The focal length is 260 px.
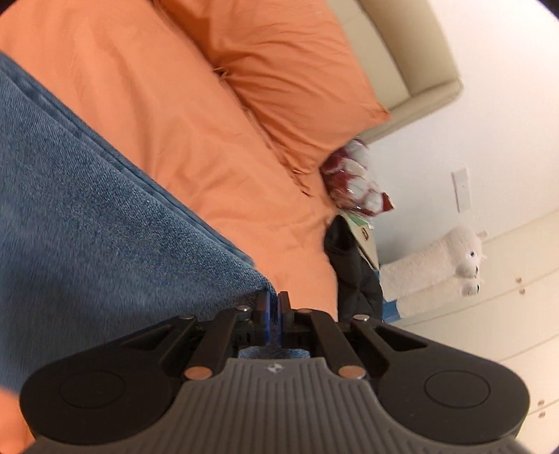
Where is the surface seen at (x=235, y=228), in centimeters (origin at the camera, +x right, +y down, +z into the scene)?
(-6.3, -1.1, 34.0)

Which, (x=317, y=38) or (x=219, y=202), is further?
(x=317, y=38)

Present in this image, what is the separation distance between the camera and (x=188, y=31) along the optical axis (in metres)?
0.372

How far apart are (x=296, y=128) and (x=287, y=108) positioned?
5.0cm

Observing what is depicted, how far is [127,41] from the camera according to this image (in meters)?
0.251

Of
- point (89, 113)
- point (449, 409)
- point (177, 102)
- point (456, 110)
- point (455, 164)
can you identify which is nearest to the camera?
point (449, 409)

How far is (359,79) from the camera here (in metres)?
0.550

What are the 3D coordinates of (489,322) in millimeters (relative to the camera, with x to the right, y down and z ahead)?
(1335, 549, 1209)

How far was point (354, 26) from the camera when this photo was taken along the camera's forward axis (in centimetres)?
55.1

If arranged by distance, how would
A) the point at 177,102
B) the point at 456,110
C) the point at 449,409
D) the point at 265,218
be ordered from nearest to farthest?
the point at 449,409 < the point at 177,102 < the point at 265,218 < the point at 456,110

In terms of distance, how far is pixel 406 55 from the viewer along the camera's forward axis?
2.012ft

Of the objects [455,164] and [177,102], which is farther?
[455,164]

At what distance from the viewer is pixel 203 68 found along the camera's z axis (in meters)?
0.399

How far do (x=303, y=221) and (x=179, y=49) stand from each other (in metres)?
0.418

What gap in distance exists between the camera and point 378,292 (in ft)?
2.830

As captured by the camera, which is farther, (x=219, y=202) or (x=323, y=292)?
(x=323, y=292)

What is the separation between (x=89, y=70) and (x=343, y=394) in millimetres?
367

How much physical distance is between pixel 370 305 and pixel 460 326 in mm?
1057

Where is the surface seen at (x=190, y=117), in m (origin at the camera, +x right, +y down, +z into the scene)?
(-0.134, -0.174, 0.330)

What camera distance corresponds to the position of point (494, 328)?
3.853 ft

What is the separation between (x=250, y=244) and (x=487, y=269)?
1799 millimetres

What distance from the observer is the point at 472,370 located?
48mm

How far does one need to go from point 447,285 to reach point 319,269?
860mm
